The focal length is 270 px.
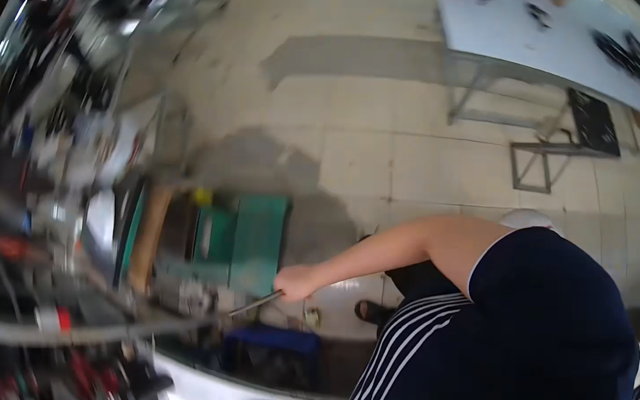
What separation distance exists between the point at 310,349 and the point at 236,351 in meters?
0.34

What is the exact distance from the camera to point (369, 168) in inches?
55.89

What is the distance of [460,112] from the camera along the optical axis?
1308 mm

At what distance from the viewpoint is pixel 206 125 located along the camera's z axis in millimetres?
1569

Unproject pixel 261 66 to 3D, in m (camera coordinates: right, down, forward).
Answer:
(-0.449, -0.960, 1.780)

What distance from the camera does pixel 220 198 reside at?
4.533 ft

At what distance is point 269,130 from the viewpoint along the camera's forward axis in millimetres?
1547

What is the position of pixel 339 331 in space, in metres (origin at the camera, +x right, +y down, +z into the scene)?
(0.083, 0.659, 1.252)

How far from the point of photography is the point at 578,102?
2.166 feet

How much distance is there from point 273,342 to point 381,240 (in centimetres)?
98.4

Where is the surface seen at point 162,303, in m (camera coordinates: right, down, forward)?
(-0.999, 0.648, 1.411)

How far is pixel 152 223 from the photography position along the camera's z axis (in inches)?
23.97

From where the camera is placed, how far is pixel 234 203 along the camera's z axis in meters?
1.36

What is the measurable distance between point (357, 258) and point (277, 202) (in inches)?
37.60

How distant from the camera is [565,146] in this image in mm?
1011
